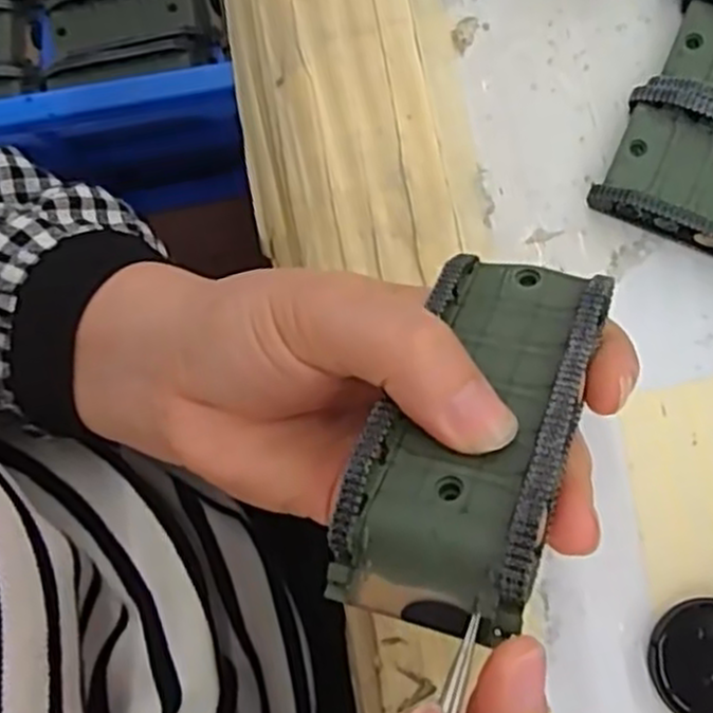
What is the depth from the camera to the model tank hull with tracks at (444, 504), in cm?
18.9
